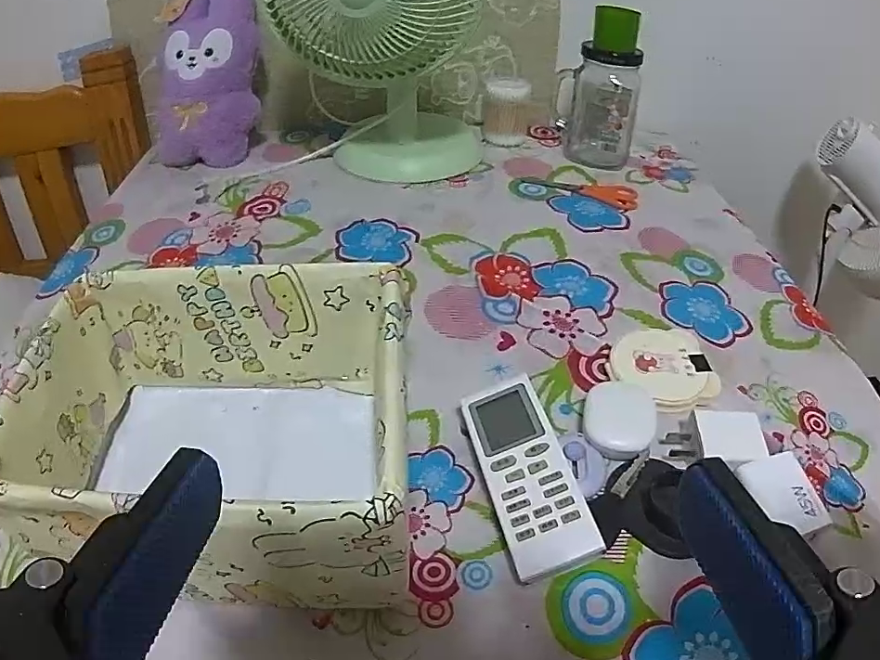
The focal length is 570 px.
<question>Which one is deeper in the image, the white remote at pixel (550,530) or the green lid at pixel (616,28)?
[A] the white remote [B] the green lid</question>
<answer>[B]</answer>
<question>The white remote at pixel (550,530): how wide?
[A] 0.080 metres [B] 0.146 metres [C] 0.044 metres</question>
<answer>[C]</answer>
<question>What's the camera's distance to the purple plush toy at pixel (209,107)?
[A] 0.588 metres [B] 1.123 metres</question>
<answer>[A]</answer>
